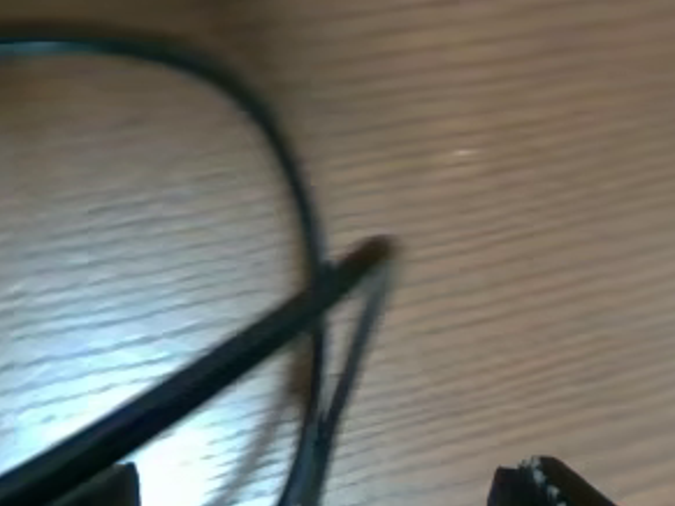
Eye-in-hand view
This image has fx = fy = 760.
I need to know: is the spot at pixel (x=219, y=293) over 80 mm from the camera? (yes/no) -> yes
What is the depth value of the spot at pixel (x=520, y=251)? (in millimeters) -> Looks like 198 mm.
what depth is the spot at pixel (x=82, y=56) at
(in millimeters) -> That's 149 mm.
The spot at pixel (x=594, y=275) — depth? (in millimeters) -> The depth is 209 mm.
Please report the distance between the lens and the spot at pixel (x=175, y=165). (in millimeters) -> 161 mm.
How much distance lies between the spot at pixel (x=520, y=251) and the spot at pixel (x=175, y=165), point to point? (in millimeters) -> Somewhere around 93 mm.
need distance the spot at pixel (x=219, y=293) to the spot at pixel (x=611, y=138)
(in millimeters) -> Roughly 111 mm in a straight line.
